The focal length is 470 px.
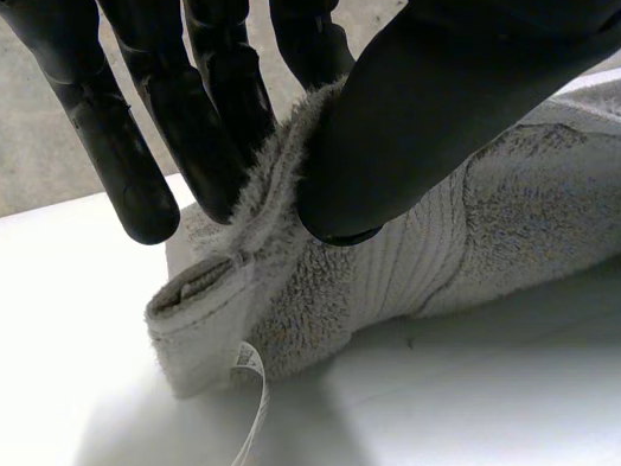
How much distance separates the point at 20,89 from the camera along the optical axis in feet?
1.869

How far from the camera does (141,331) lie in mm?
337

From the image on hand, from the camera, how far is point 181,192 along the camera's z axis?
59.3 cm

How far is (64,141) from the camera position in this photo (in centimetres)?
60.5

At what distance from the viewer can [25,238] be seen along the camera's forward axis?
0.518 m

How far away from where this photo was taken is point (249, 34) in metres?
0.631

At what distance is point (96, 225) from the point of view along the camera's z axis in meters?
0.520

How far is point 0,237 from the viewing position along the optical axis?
534 mm
